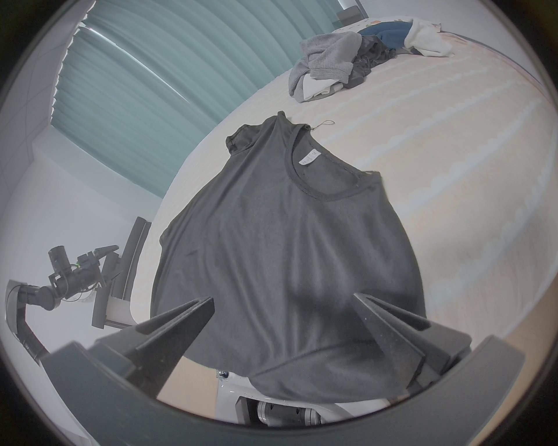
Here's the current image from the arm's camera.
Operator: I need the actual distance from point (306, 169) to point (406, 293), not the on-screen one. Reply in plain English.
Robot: Roughly 0.183 m.
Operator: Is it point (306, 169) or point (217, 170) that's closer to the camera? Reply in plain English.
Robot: Point (306, 169) is nearer the lens.
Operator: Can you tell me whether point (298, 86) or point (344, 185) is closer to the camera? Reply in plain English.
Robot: The closer one is point (344, 185).
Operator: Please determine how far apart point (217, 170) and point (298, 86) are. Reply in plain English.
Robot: Approximately 0.335 m.
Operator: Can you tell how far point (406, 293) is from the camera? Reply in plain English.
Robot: Point (406, 293) sits about 0.085 m away.
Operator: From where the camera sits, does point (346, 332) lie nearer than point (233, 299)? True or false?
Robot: true
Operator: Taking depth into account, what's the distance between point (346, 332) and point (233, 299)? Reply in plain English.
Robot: Close to 0.140 m.
